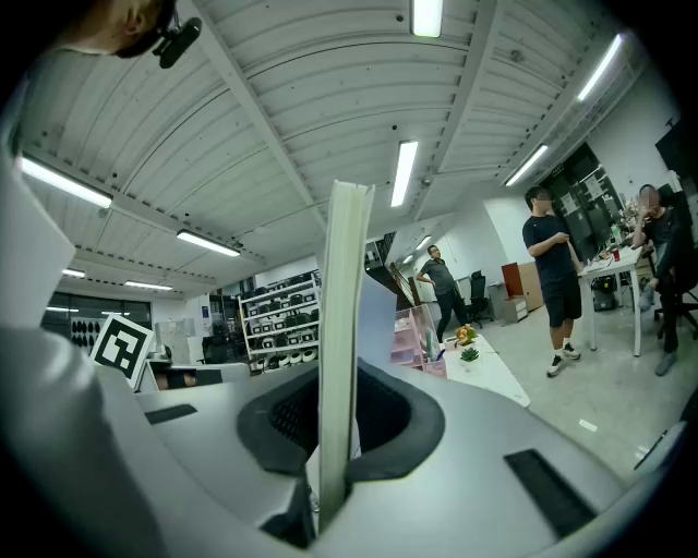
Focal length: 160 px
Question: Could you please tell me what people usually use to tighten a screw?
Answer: A screwdriver.

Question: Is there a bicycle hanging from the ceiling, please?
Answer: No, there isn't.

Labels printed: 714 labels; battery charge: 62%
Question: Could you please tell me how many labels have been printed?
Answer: 714 labels have been printed.

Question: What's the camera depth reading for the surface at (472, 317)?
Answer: 3.01 metres

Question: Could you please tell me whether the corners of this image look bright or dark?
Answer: The corners of the image look dark.

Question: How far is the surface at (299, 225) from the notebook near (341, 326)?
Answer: 3.32 metres

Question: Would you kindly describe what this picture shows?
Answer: A wide-angle view from a gripper shows a book or pad of paper held upright in front of it, in a workshop-like office with shelves, white tables and several people.

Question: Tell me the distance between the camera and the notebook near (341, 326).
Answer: 0.08 metres

